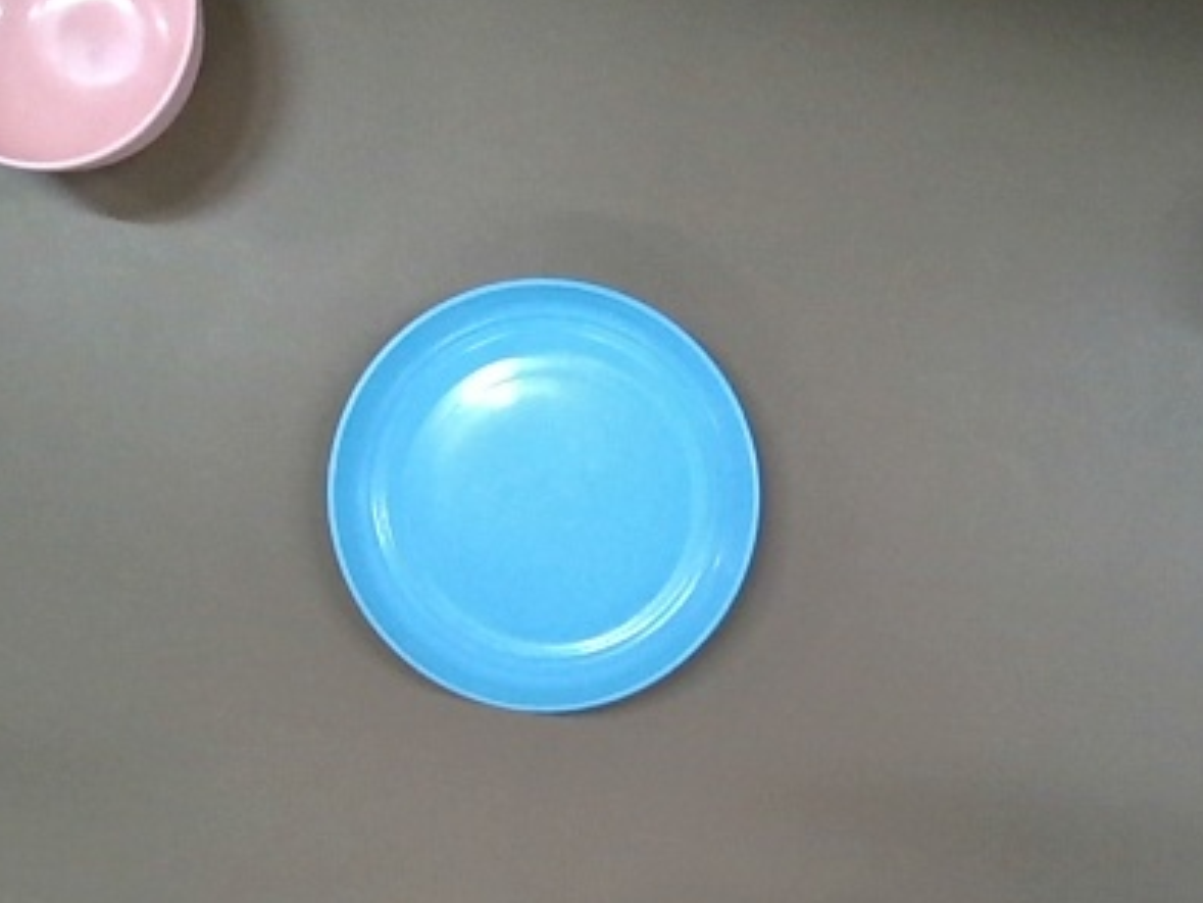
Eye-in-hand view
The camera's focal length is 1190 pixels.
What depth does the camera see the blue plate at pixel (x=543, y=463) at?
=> 559 mm
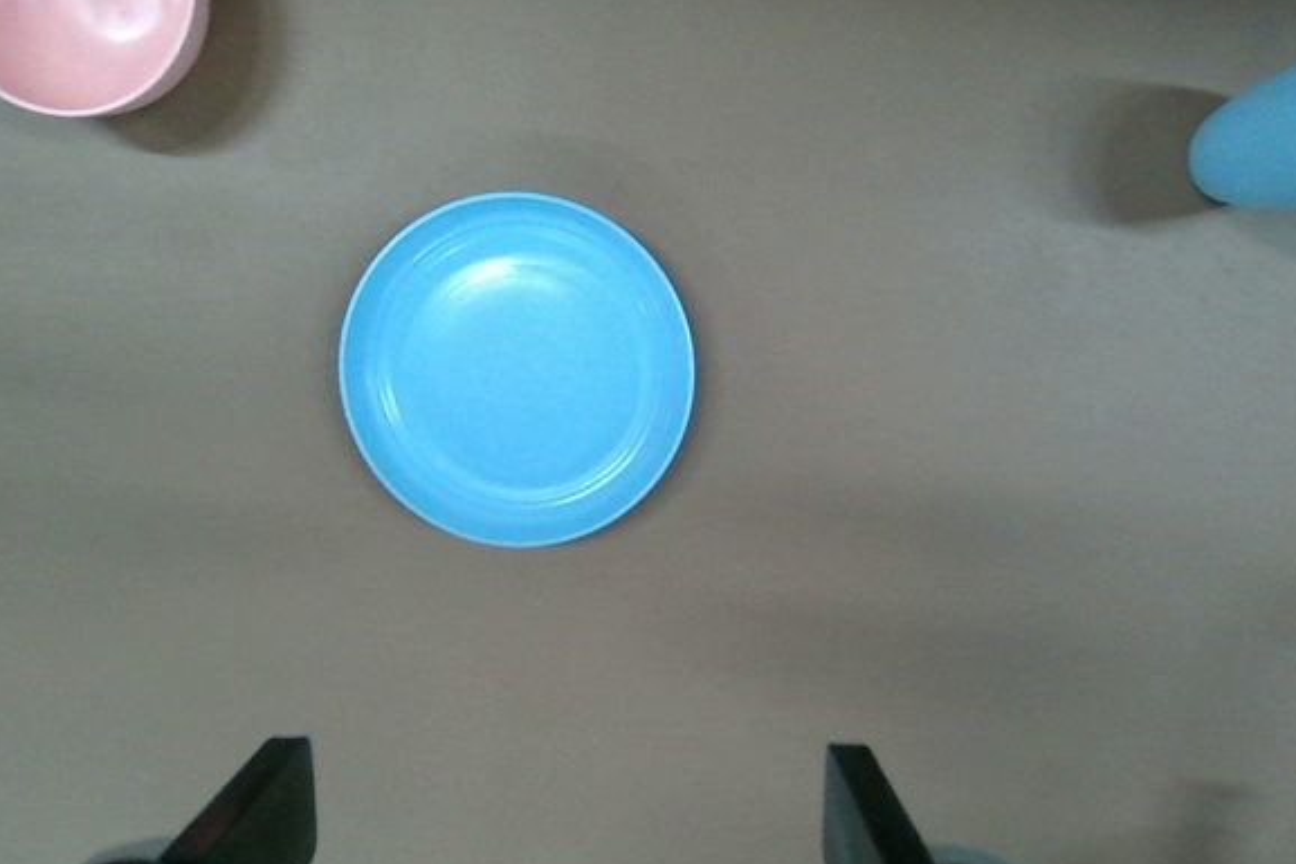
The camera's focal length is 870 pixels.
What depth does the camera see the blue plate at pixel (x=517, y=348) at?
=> 499 mm
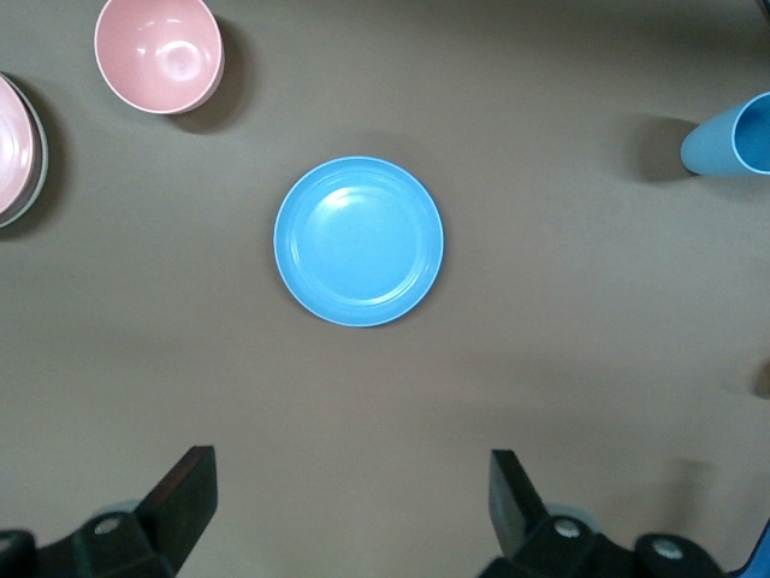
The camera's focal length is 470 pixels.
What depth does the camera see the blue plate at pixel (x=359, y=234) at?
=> 559 mm
